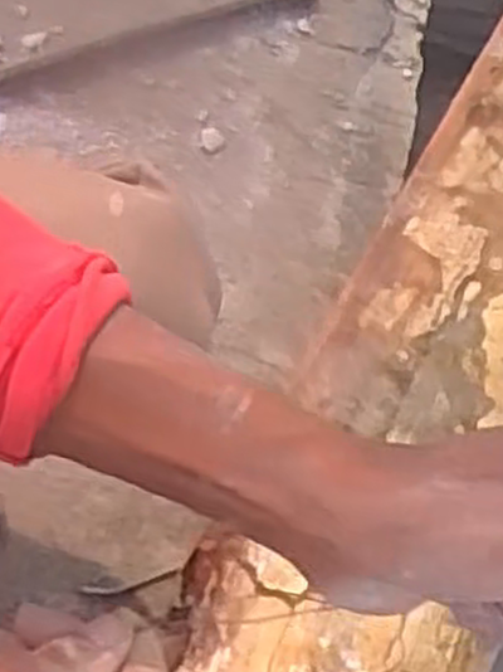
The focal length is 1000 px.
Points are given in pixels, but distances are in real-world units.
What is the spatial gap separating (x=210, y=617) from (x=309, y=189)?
351mm

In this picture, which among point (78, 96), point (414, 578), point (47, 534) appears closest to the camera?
point (414, 578)

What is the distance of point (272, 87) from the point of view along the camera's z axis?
2.702 feet

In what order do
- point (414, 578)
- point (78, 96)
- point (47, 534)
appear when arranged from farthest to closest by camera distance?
point (78, 96) > point (47, 534) > point (414, 578)

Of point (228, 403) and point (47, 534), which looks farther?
point (47, 534)

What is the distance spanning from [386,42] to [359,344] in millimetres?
356

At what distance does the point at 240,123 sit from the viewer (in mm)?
816

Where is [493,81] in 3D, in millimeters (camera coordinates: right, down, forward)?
(152, -159, 612)

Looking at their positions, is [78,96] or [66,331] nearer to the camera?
[66,331]

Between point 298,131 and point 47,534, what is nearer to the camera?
point 47,534

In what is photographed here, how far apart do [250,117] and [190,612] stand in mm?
405

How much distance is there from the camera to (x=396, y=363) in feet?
1.932

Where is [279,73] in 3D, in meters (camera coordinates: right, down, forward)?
(0.024, -0.221, 0.827)

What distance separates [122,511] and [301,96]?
35.7 cm

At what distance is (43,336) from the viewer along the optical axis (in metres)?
0.370

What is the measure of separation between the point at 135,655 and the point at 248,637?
0.477 ft

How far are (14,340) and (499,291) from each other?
32.2cm

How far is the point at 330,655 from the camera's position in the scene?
0.572m

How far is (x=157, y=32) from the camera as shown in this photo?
0.830 meters

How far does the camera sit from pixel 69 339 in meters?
0.372

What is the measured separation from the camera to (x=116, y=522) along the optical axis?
0.732 metres

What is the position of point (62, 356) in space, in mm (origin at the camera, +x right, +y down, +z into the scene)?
(-68, 7, 371)

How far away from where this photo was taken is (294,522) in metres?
0.368
